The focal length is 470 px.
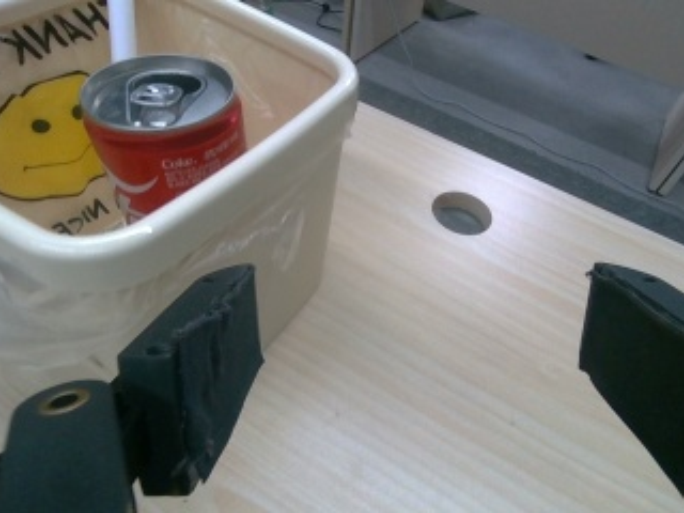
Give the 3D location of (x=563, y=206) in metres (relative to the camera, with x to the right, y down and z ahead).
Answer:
(0.193, -0.044, 0.389)

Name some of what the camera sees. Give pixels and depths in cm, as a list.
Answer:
- can (167, 133): 16.5 cm

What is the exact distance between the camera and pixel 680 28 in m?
1.171

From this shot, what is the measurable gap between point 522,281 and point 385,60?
168.1cm

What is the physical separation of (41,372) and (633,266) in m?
0.409

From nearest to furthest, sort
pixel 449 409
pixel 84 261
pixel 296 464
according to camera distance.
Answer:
1. pixel 84 261
2. pixel 296 464
3. pixel 449 409

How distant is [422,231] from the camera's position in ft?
1.165

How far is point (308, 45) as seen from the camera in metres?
0.223

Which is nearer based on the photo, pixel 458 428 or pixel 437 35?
pixel 458 428

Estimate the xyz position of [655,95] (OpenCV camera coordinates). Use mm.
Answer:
(1334, -688, 1868)

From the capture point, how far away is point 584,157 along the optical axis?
60.78 inches

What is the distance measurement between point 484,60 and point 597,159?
0.668 meters

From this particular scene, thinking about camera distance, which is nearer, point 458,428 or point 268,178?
point 268,178

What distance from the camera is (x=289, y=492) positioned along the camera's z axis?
0.234 metres

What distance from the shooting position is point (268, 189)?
179mm

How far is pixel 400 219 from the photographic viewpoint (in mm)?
362

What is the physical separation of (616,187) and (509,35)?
101.7 centimetres

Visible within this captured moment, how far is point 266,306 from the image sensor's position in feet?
0.808
